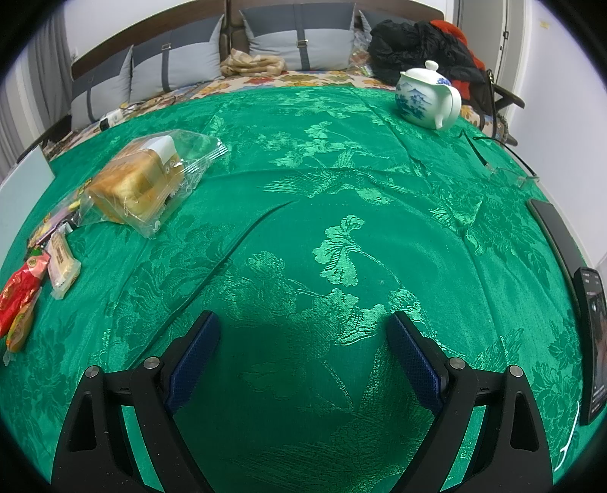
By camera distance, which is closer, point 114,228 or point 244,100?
point 114,228

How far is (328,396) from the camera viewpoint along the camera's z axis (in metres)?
0.09

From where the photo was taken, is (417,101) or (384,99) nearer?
(417,101)

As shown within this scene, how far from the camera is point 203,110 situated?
33.7cm

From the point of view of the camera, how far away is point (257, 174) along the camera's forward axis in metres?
0.20

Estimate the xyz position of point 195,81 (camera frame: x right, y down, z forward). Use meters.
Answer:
(-0.517, -0.844, 0.851)

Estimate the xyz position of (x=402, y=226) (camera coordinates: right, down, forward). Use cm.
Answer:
(7.3, -1.8, 15.5)

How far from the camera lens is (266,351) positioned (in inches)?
4.27

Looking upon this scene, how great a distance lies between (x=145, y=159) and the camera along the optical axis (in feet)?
0.45

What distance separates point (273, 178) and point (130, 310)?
150 mm

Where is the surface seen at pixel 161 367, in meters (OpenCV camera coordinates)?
(-0.050, 0.042, 0.066)

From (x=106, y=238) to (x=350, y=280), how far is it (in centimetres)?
20.6

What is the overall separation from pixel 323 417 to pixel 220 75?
1.30 meters

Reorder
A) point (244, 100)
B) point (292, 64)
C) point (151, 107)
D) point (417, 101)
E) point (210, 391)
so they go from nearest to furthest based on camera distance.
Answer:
point (210, 391) → point (417, 101) → point (244, 100) → point (151, 107) → point (292, 64)

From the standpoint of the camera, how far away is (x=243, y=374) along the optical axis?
0.332 ft

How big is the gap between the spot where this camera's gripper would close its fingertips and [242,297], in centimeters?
3.5

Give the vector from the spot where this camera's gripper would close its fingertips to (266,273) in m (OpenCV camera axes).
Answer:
(-0.021, -0.024, 0.006)

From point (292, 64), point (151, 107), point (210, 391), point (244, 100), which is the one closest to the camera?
point (210, 391)

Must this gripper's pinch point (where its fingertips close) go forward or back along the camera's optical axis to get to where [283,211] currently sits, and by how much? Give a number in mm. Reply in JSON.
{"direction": "forward", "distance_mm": 37}

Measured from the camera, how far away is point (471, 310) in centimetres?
11.4

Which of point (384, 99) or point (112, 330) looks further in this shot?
point (384, 99)

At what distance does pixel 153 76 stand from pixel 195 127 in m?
1.06

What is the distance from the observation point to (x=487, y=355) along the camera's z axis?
0.09 m

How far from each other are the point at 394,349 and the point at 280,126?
27.0cm

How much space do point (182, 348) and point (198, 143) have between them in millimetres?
162

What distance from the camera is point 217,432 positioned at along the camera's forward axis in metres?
0.08

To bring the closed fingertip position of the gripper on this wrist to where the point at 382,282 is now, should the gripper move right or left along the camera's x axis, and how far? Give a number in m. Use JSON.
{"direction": "right", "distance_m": 0.047}
